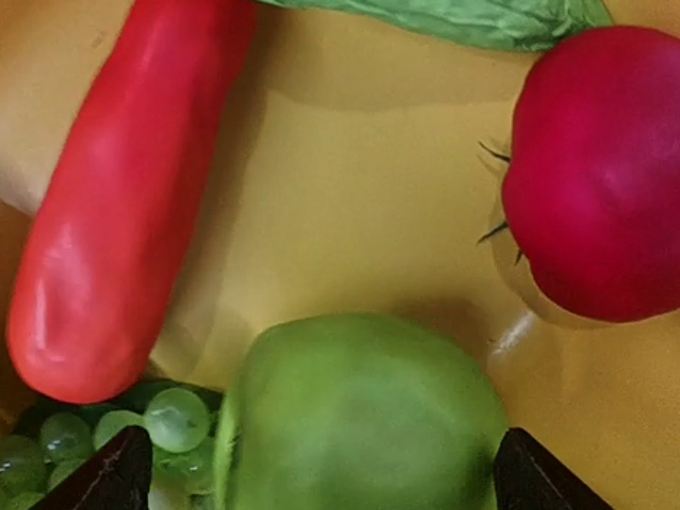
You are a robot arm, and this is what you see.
Operator: Which side of the red round fruit @ [628, 176], right or left from the camera's view, is farther from the food @ [111, 233] for a hand to reach in?
Robot: right
Operator: If a scanner bar swept this photo starting at its right side, which would it pass over later, the food @ [111, 233] or the red round fruit @ [628, 176]?
Robot: the food
